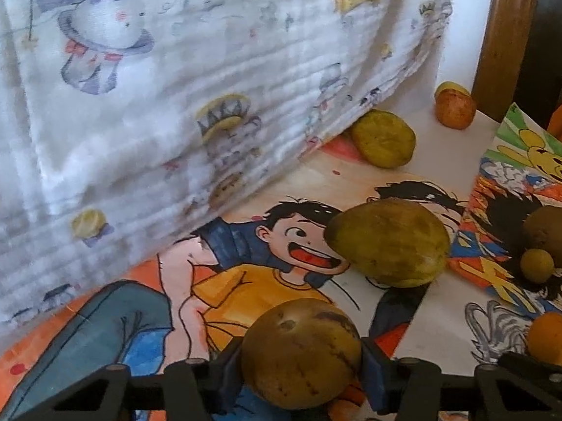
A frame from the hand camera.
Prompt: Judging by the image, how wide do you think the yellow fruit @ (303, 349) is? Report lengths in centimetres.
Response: 4.6 cm or so.

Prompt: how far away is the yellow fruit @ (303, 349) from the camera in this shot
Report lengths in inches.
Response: 4.9 in.

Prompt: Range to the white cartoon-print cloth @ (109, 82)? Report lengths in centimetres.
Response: I'd estimate 10.8 cm.

